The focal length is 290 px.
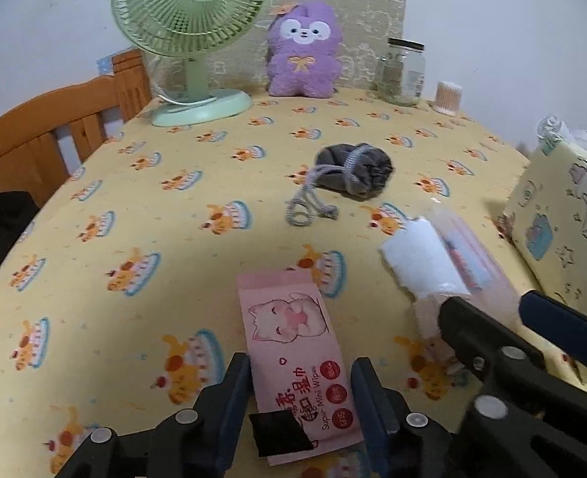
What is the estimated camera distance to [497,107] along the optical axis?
1.994 ft

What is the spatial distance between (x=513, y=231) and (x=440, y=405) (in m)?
0.167

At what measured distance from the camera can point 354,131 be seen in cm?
35.8

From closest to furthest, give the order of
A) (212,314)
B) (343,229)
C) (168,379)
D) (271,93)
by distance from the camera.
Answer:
(168,379) < (212,314) < (343,229) < (271,93)

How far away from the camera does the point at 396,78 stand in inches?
19.17

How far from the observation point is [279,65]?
47.7 centimetres

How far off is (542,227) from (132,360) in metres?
0.271

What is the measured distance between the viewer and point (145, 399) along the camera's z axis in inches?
4.18

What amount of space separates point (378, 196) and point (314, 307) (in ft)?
0.435

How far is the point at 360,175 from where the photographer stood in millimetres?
212

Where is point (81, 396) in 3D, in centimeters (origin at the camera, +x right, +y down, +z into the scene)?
(-10.7, 7.2, 10.2)

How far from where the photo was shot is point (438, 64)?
554mm

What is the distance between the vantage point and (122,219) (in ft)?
0.697

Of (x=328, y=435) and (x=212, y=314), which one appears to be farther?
(x=212, y=314)

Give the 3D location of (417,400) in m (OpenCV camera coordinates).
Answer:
(0.055, 0.069, 0.107)

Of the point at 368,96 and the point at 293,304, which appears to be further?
the point at 368,96

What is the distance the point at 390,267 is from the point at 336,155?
0.102 meters
